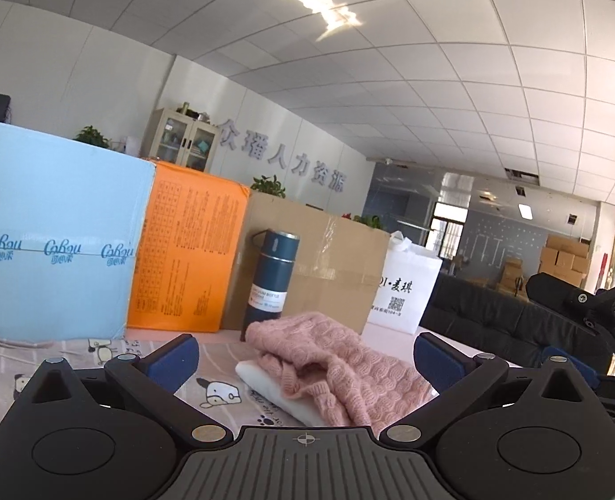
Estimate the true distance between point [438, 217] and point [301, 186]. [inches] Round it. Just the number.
104

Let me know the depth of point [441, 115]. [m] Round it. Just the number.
3.40

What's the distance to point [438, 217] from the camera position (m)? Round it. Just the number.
5.90

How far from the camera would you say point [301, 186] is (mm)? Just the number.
5392

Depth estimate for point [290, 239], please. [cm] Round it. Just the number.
57

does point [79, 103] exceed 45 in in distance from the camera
Yes

